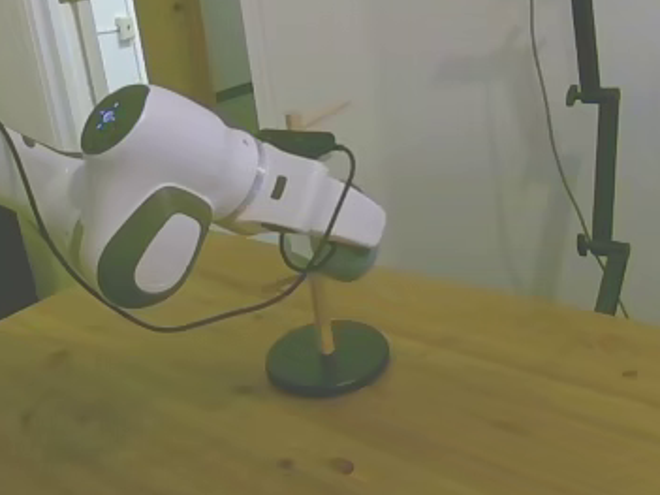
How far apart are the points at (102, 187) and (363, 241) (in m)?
0.23
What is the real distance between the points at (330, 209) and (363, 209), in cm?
3.5
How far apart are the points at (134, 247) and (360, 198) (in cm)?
20.3
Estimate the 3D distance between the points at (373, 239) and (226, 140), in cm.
16.3
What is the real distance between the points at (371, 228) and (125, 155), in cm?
23.1
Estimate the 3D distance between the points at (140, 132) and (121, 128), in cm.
1.4
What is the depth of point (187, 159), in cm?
58.9
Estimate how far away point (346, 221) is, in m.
0.64
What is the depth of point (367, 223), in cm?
65.7
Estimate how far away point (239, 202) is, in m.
0.64
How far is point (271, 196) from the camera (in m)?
0.64
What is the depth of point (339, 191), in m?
0.64
